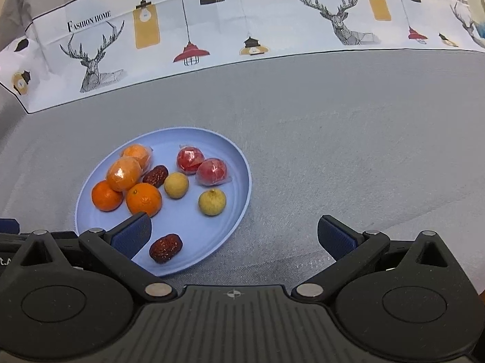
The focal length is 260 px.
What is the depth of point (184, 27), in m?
0.538
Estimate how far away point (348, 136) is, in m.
0.311
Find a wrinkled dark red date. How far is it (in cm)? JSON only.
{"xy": [169, 245], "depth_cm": 21.4}
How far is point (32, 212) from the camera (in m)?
0.277
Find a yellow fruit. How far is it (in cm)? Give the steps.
Location: (177, 183)
Opposite edges: (170, 197), (182, 173)
Apparent span = sqrt((182 - 170)^2 + (197 - 173)^2) = 27 px
Actual span ≈ 2.8 cm
Depth = focal length * actual span / apparent span = 260 * 2.8 / 27 = 27.0 cm
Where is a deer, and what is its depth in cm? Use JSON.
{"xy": [348, 38], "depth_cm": 53.0}
